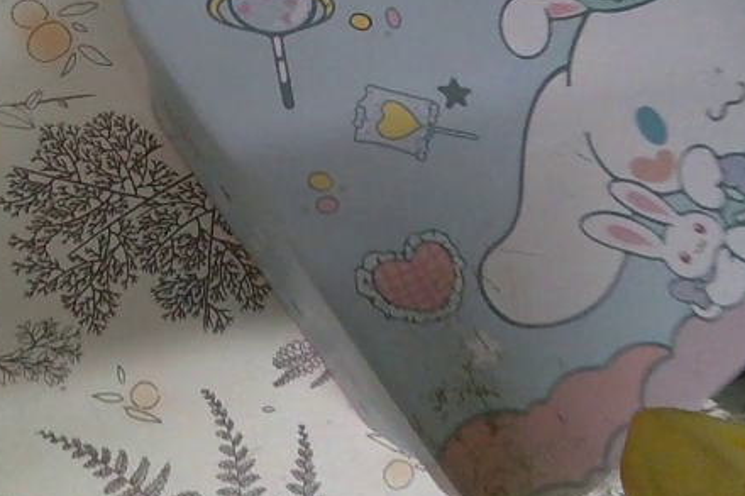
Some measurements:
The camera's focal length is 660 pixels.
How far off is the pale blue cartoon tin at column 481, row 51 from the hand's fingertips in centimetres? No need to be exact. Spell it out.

eight centimetres

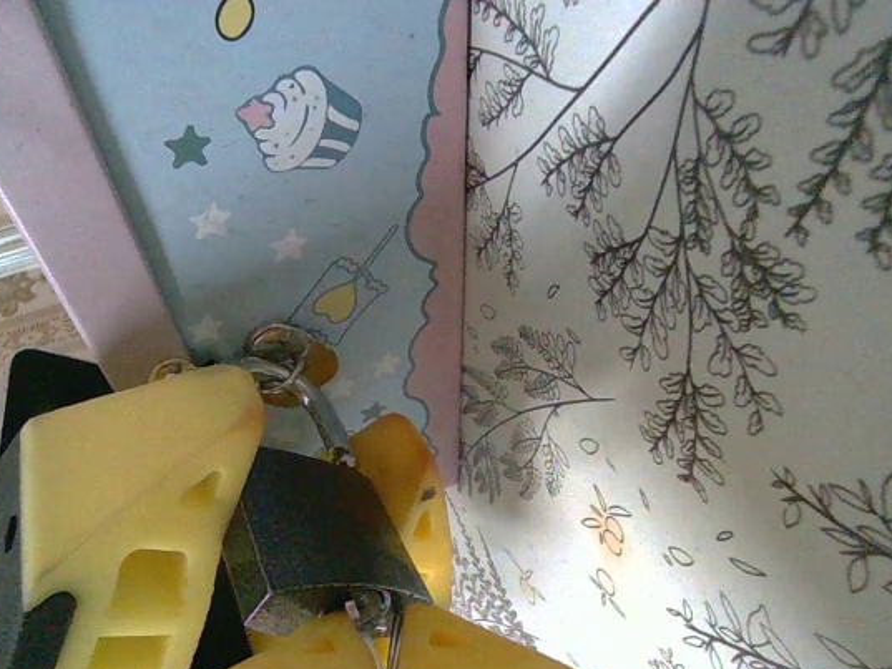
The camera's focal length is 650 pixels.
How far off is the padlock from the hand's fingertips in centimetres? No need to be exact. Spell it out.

two centimetres

